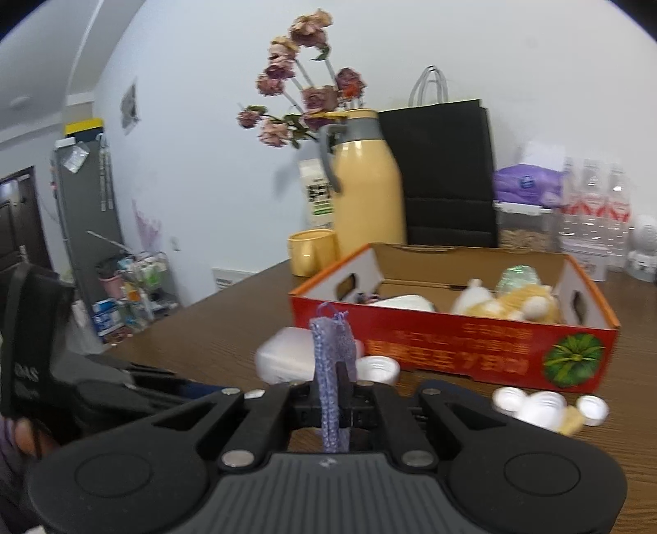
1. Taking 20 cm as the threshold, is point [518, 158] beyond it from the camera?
Yes
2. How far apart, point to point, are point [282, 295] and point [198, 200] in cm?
They're about 104.2 cm apart.
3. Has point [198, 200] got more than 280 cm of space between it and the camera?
No
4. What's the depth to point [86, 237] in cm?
Depth: 200.4 cm.
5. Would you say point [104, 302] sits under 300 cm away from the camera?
Yes
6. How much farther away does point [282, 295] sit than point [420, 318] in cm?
By about 27.2 cm.
